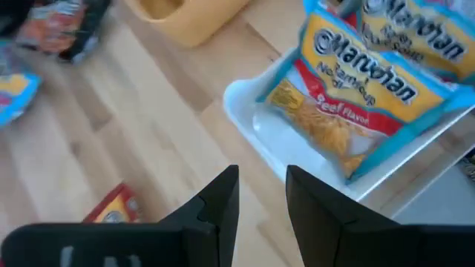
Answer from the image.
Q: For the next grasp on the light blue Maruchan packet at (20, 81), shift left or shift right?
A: Left, no doubt.
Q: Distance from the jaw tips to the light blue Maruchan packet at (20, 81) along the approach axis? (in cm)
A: About 26.1 cm.
